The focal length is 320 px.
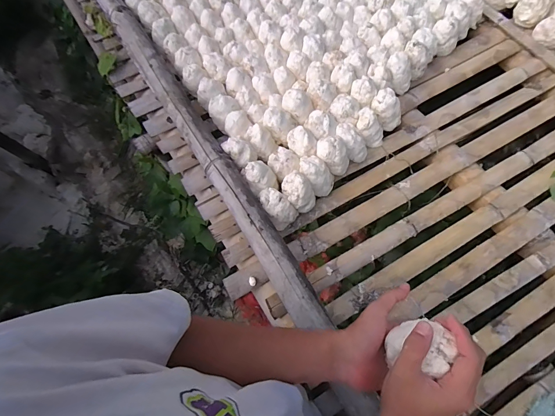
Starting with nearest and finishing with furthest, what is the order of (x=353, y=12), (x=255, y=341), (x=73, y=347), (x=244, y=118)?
(x=73, y=347)
(x=255, y=341)
(x=244, y=118)
(x=353, y=12)

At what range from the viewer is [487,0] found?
3.095ft

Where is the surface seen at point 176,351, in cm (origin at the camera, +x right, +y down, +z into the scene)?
(-11.2, 16.0, 36.1)

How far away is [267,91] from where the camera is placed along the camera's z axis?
31.08 inches

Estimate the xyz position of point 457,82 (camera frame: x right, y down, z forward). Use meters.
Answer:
(0.479, -0.333, 0.861)

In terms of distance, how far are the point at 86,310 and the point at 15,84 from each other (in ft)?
6.717

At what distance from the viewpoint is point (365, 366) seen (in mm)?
394

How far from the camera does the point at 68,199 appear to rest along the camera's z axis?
147.7 cm

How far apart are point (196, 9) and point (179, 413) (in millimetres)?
936

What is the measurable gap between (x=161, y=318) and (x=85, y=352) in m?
0.109

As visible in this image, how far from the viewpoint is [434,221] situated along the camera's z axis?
718 mm

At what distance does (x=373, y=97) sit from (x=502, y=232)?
0.416 meters

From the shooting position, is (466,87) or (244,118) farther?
(466,87)

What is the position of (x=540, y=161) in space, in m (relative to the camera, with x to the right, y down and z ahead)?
(0.620, -0.109, 0.766)

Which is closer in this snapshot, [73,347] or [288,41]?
[73,347]

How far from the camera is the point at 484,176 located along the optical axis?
0.763m

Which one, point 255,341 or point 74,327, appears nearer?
point 74,327

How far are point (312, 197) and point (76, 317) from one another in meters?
0.522

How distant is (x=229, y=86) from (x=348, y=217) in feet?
1.392

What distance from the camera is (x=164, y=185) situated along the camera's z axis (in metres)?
1.102

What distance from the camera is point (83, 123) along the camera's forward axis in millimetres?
1586

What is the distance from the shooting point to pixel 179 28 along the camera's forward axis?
84.1 centimetres

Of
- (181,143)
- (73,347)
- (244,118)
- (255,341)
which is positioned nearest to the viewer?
(73,347)
